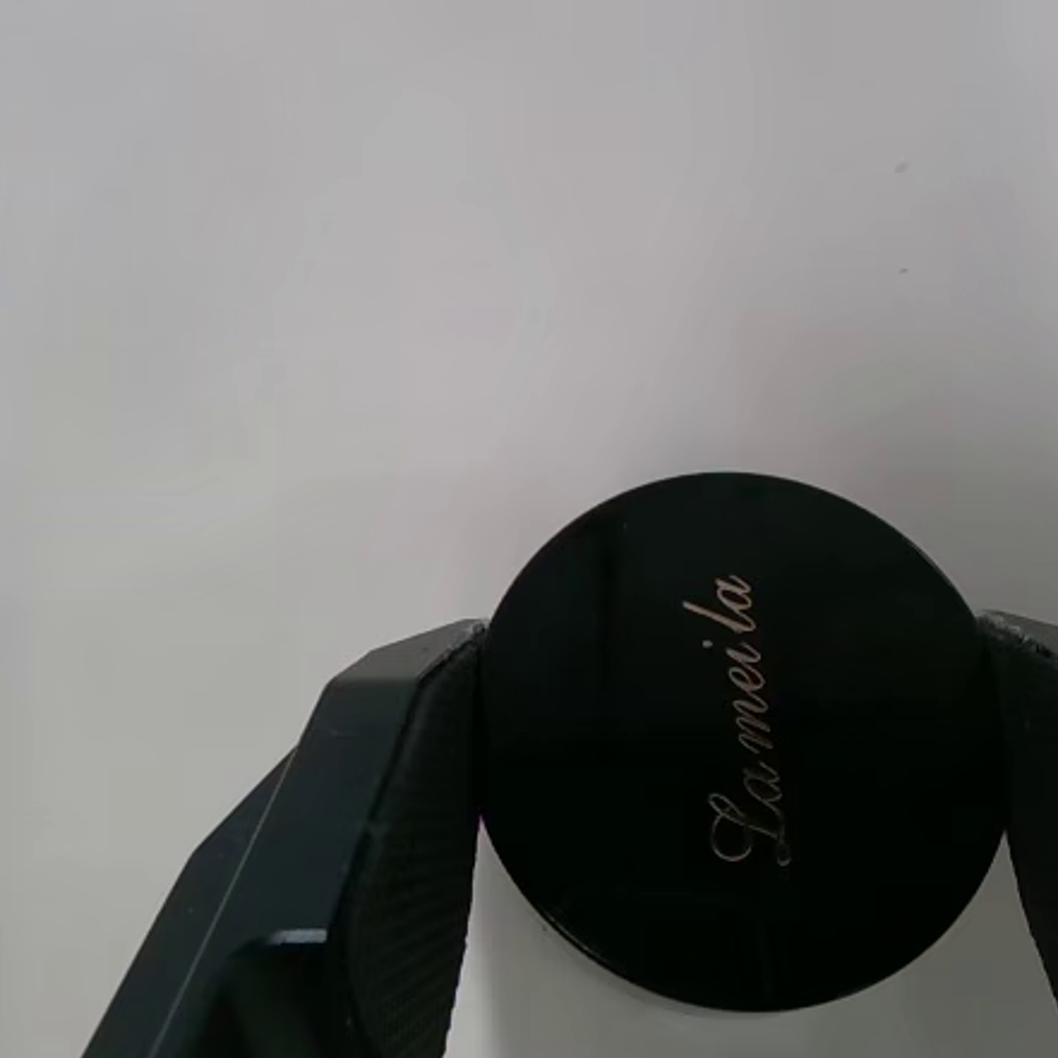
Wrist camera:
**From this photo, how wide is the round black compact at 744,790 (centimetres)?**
Measured across, the round black compact at 744,790 comes to 4.5 cm.

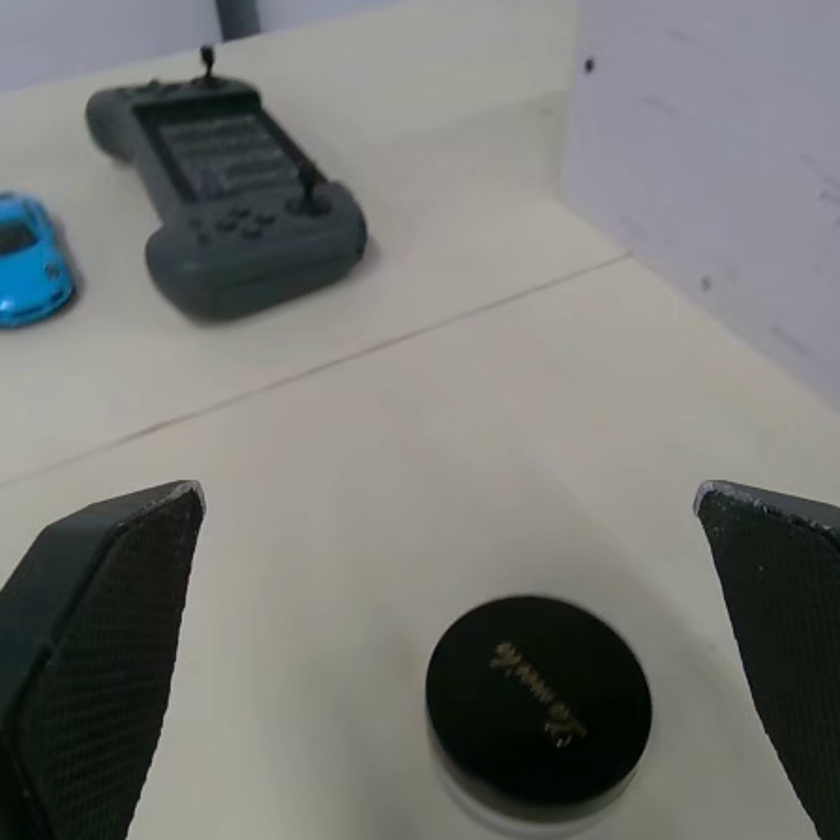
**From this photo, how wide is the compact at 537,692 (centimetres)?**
Measured across, the compact at 537,692 comes to 5.0 cm.

